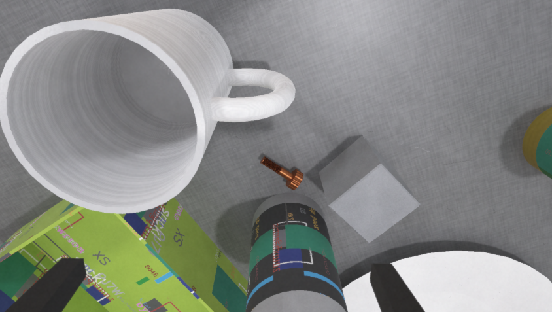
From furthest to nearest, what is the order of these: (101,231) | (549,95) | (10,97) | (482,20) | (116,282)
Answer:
(116,282), (101,231), (549,95), (482,20), (10,97)

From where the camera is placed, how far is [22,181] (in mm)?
272

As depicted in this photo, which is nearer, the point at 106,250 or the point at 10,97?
the point at 10,97

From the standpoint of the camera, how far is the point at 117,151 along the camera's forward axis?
190mm

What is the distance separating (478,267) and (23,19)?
0.368m

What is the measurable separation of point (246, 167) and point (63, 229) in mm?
152

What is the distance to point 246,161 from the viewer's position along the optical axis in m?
0.268

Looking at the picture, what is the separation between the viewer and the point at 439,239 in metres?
0.298

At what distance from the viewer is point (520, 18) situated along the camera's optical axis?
9.09 inches

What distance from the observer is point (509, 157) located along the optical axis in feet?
0.885

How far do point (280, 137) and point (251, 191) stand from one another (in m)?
0.049

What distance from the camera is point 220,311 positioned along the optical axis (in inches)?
10.00

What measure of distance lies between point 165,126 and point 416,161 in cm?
18.0

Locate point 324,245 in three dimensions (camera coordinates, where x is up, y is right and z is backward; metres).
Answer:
(-0.057, 0.031, -0.232)

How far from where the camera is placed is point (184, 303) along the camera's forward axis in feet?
1.042

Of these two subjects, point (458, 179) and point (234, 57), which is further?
point (458, 179)

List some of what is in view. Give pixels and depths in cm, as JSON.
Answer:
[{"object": "block", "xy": [366, 190], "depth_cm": 22.3}, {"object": "bolt", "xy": [289, 176], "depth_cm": 26.2}, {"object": "bottle", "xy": [292, 259], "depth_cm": 20.8}, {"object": "mug", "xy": [125, 105], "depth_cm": 22.9}, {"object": "bin", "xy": [124, 261], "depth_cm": 29.9}]

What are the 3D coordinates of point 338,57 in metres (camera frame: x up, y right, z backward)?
(0.064, 0.041, -0.239)
